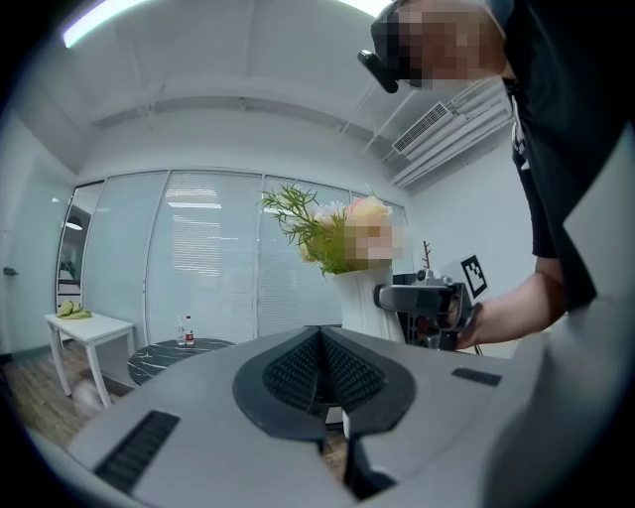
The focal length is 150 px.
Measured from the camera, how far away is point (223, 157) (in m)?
1.435

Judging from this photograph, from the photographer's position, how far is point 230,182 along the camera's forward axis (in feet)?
4.695

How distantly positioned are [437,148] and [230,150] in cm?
271.8

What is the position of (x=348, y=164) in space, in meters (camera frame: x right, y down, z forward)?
(0.483, -1.360, 2.050)

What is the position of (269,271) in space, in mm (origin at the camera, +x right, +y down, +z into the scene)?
(-460, 173, 1406)

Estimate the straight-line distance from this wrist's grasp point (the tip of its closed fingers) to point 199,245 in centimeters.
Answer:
159.6

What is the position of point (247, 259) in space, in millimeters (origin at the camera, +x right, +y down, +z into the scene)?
(-667, 57, 1364)

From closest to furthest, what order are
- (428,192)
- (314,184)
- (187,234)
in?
1. (187,234)
2. (314,184)
3. (428,192)

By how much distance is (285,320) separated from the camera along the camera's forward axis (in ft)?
4.478

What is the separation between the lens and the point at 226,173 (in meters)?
1.422

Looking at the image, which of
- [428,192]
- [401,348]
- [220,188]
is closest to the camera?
[401,348]

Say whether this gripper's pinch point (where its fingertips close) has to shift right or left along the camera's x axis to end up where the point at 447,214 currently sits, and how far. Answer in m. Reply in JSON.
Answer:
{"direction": "right", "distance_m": 1.930}

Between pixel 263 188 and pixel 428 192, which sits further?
pixel 428 192

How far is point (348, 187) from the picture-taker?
1954 millimetres

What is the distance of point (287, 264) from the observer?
1.477m

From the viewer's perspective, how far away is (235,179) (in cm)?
145.5

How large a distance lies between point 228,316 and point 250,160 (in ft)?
5.694

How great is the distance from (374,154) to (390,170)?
0.413 m

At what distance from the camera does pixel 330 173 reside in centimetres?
189.7

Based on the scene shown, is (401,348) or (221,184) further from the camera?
(221,184)

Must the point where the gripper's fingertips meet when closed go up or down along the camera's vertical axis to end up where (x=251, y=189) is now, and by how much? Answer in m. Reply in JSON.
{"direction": "up", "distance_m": 0.766}

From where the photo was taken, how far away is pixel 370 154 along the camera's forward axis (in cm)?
229.2

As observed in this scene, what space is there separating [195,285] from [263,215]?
951 mm

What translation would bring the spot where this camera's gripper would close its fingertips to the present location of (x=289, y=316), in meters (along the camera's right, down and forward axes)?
(-0.278, 0.558, 1.277)

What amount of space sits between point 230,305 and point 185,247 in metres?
0.718

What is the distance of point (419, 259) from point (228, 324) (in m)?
2.649
